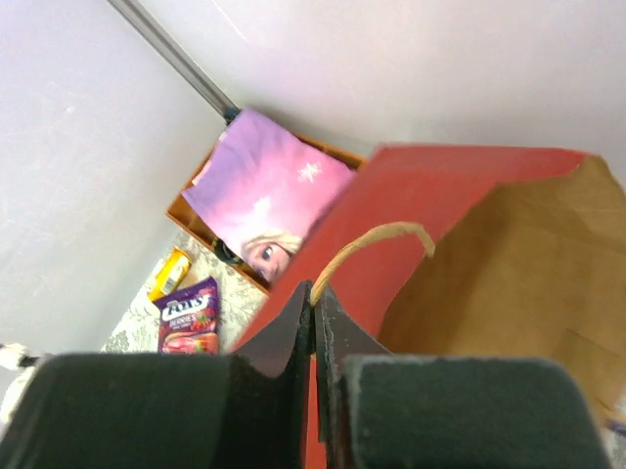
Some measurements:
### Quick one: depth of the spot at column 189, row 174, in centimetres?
~82.8 centimetres

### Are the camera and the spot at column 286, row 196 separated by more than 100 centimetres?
no

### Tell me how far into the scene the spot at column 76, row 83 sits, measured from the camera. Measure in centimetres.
~61.4 centimetres

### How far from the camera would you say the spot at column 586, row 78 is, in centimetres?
~30.6 centimetres

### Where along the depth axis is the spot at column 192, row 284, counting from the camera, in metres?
~0.685 metres

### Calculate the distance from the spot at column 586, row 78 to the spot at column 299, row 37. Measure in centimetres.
~30.8 centimetres

